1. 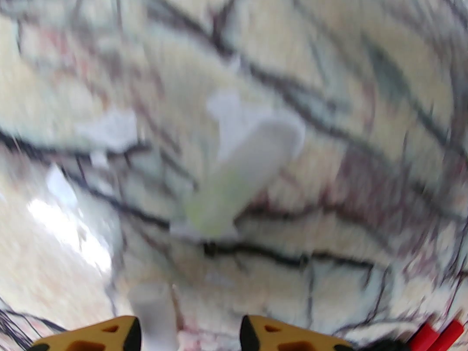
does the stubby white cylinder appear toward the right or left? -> left
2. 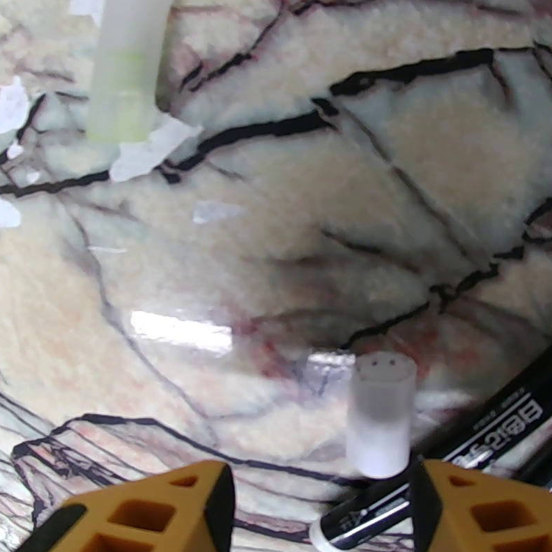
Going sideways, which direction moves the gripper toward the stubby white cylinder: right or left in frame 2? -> left
